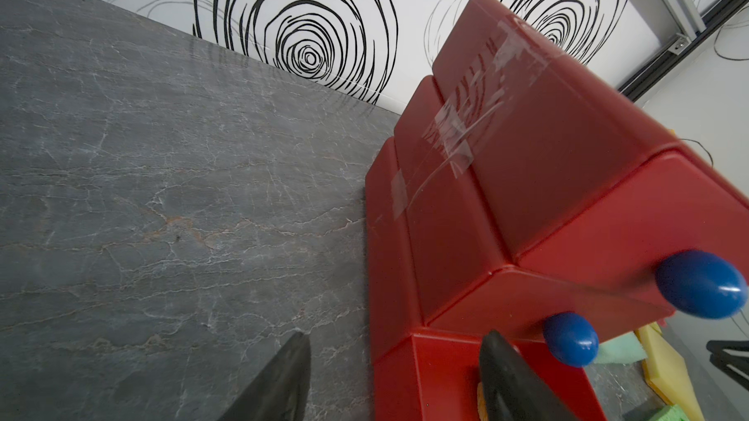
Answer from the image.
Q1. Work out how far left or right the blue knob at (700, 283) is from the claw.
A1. 0.138 metres to the right

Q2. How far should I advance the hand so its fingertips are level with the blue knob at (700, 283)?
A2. 0.030 metres

